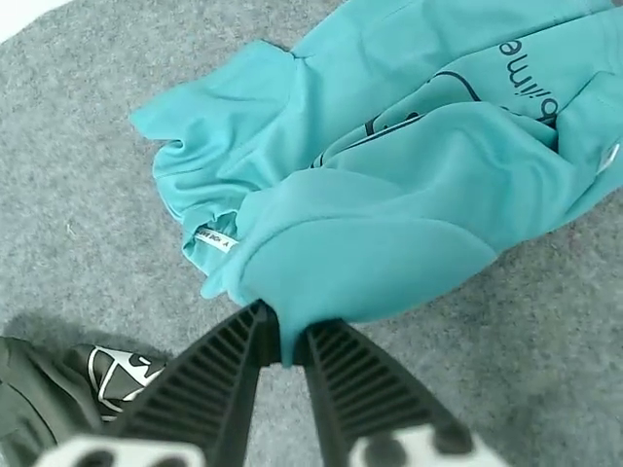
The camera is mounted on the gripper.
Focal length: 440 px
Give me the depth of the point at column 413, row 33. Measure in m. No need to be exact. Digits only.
0.28
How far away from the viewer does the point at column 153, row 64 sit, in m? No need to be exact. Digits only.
0.35
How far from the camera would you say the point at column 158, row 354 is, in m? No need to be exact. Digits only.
0.32
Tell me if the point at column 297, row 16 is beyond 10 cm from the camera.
yes
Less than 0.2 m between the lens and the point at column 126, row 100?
no
